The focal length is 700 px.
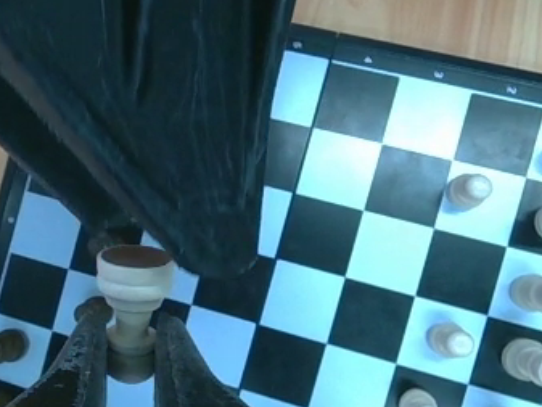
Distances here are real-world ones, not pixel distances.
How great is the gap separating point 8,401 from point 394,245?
199 mm

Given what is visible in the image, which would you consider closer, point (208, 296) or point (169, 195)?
point (169, 195)

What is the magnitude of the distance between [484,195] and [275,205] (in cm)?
8.8

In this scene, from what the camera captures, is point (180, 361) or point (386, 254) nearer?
point (180, 361)

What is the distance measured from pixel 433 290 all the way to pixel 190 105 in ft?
0.80

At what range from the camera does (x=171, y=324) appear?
13.2cm

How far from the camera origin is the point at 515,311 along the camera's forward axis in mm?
327

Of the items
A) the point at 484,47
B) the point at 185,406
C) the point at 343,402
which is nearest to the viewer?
the point at 185,406

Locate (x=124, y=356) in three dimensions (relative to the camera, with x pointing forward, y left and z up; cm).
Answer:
(13.4, 2.9, -3.0)

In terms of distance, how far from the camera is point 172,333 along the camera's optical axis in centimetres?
12.6

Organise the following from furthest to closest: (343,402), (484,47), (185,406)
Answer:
(484,47) > (343,402) > (185,406)

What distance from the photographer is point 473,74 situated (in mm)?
337

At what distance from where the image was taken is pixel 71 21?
8.8 cm

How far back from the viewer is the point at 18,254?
1.086 ft

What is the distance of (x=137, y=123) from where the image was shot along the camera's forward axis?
0.327ft

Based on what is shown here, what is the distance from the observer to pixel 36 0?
0.08m

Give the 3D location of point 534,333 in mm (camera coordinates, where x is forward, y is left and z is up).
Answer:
(326, -113, -58)

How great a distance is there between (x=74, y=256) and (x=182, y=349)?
228mm

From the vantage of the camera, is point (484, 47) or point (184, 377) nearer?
point (184, 377)

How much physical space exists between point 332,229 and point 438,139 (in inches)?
2.43

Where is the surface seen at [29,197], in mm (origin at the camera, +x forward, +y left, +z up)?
(334, 120, 4)

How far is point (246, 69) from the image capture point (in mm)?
111
